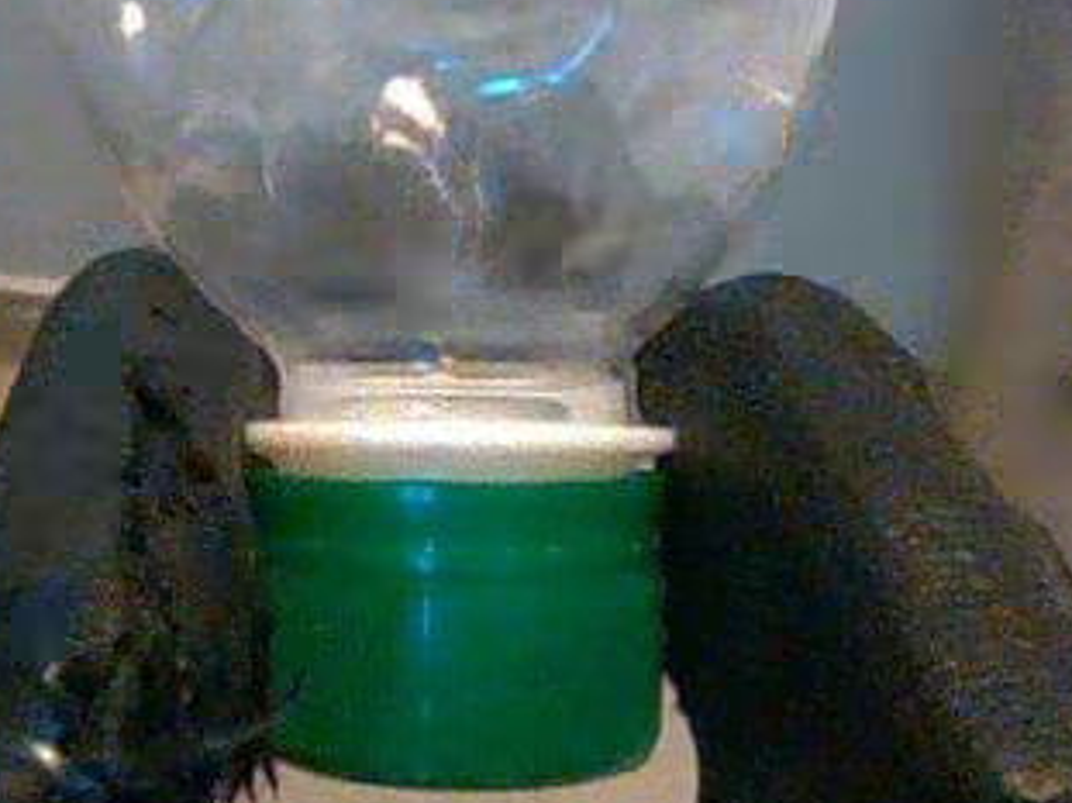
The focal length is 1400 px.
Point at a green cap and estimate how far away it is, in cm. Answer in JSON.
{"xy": [467, 632], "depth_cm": 7.4}
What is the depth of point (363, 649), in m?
0.075
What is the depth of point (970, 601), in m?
0.063
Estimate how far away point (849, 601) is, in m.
0.065
